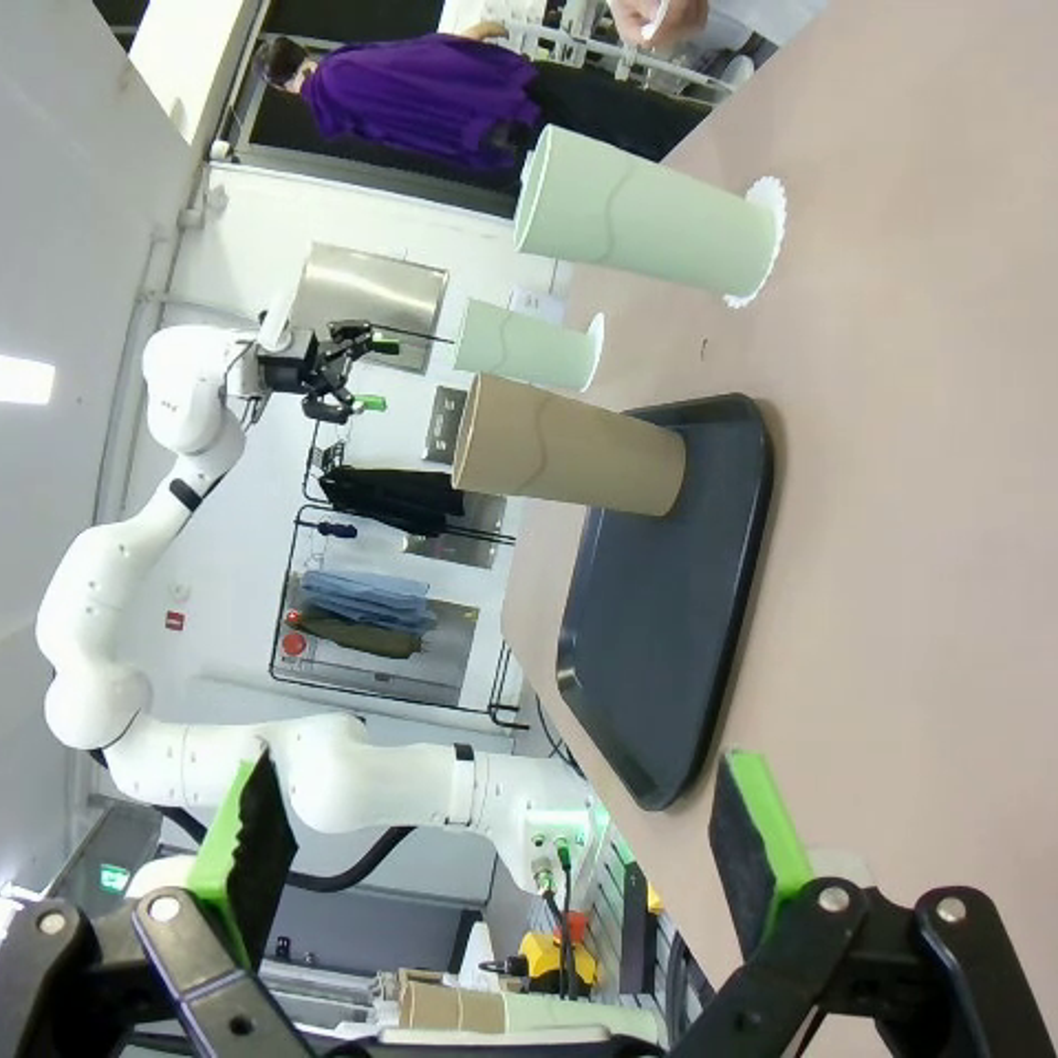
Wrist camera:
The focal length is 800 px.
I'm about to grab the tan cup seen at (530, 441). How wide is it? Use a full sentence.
The real width of the tan cup seen at (530, 441) is roughly 2.7 in.
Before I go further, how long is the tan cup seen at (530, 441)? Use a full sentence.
In real life, the tan cup seen at (530, 441) is about 6.3 in long.
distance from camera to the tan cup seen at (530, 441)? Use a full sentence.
The tan cup seen at (530, 441) sits 20.9 in from the camera.
